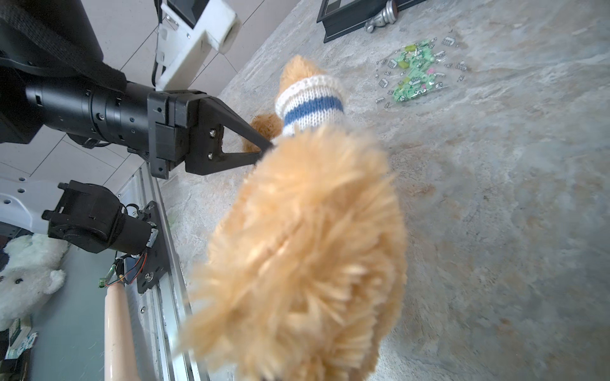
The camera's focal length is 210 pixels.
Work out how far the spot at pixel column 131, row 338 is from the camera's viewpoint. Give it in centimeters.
32.9 centimeters
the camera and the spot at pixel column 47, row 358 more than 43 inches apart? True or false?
false
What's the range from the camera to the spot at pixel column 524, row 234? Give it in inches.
6.9 inches
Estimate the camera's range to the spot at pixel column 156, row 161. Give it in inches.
7.0 inches
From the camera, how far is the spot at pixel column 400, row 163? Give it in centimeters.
24.9 centimeters
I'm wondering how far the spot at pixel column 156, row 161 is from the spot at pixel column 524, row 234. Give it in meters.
0.307 meters
